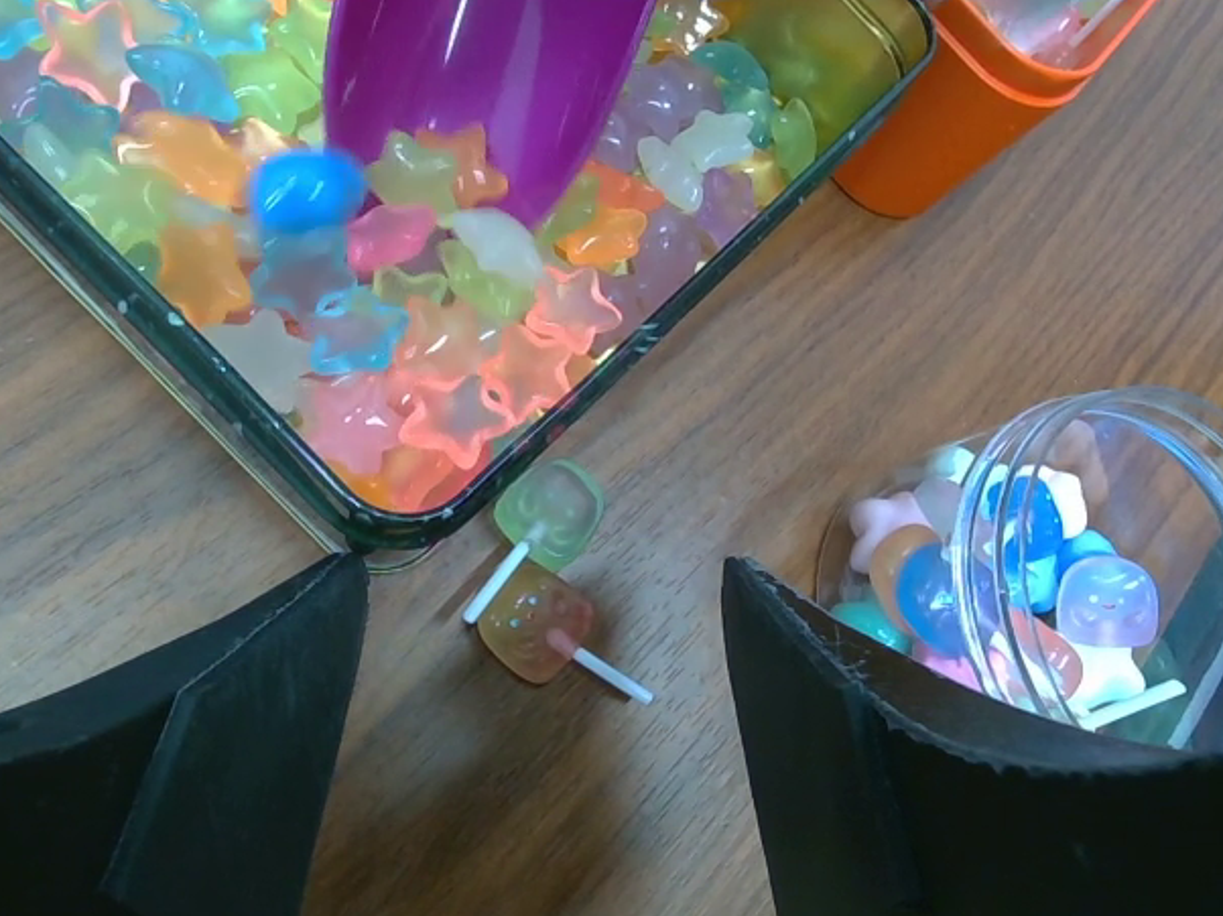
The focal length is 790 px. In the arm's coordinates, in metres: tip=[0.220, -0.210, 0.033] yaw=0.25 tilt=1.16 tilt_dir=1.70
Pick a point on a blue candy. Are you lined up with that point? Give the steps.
Blue candy: at (305, 187)
Where the gripper would land, going straight down: (525, 589)
Error right in the picture ≈ -0.049 m
Error up in the picture ≈ 0.070 m
Picture right, in the arm's axes = (cos(yaw), sin(yaw)) = (cos(0.25), sin(0.25)) = (0.969, 0.247)
Picture up, in the arm's axes = (-sin(yaw), cos(yaw)) = (-0.247, 0.969)
Move = error right × picture right + error up × picture up = -0.049 × (0.969, 0.247) + 0.070 × (-0.247, 0.969) = (-0.065, 0.056) m
New position = tip + move = (0.220, -0.210) + (-0.065, 0.056) = (0.155, -0.154) m
Length of the move = √((-0.065)² + 0.056²) = 0.086 m
Lined up (within 0.02 m)? 0.086 ≥ 0.02, so no
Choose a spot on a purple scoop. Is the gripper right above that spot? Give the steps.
Purple scoop: at (508, 43)
Where the gripper would land, going straight down: (525, 589)
Error right in the picture ≈ -0.013 m
Error up in the picture ≈ 0.102 m
Picture right, in the arm's axes = (cos(yaw), sin(yaw)) = (cos(0.25), sin(0.25)) = (0.969, 0.247)
Picture up, in the arm's axes = (-sin(yaw), cos(yaw)) = (-0.247, 0.969)
Move = error right × picture right + error up × picture up = -0.013 × (0.969, 0.247) + 0.102 × (-0.247, 0.969) = (-0.038, 0.096) m
New position = tip + move = (0.220, -0.210) + (-0.038, 0.096) = (0.182, -0.114) m
Length of the move = √((-0.038)² + 0.096²) = 0.103 m
Lined up (within 0.02 m)? 0.103 ≥ 0.02, so no
